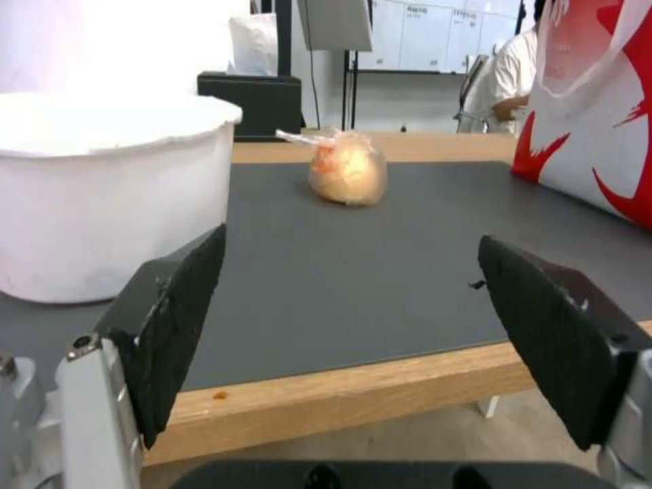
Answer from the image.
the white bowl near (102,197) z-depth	9.5 inches
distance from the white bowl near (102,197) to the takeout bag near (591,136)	21.8 inches
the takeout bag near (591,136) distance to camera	16.9 inches
